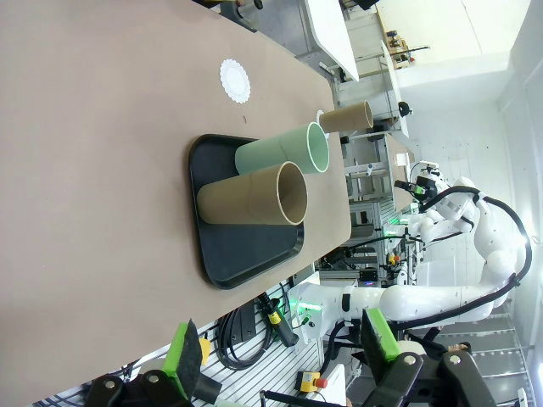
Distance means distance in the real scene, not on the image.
What's the spatial distance between point [215, 351] and point [155, 87]? Answer: roughly 586 millimeters
What's the spatial distance between point [110, 382] and point [142, 388]? Answer: roughly 11 millimeters
What's the spatial distance between point [478, 103] and point [221, 62]? Answer: roughly 4965 millimeters
How far back from the lens is point [478, 103]? Answer: I'd say 3913 millimeters.
Please tell me the depth of point [215, 351] as seen from the camera. Answer: I'd say 671 millimeters.
Need depth of point [155, 87] from the camera. Answer: The camera is 423 millimeters from point [155, 87].
